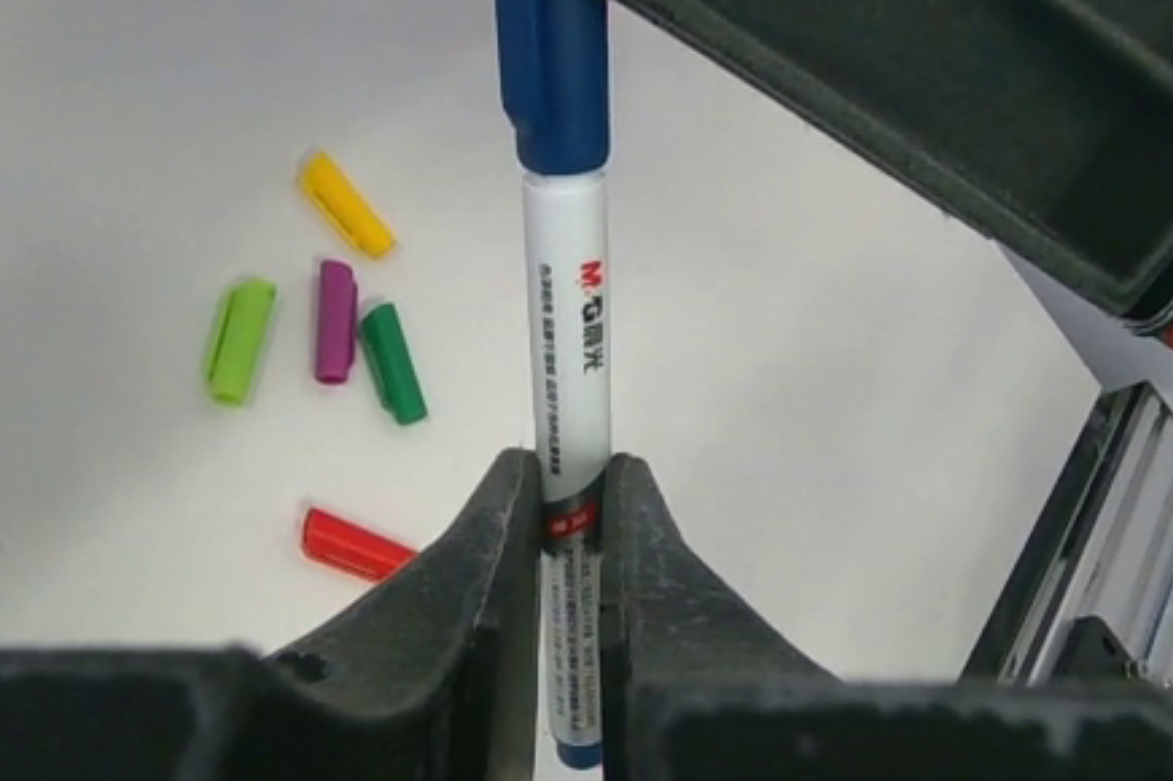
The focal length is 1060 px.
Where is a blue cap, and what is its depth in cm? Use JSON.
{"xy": [552, 25], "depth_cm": 11.1}
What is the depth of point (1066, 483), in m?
0.586
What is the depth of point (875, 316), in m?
0.535
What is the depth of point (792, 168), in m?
0.538
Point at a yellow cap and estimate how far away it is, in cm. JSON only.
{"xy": [324, 184], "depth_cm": 37.0}
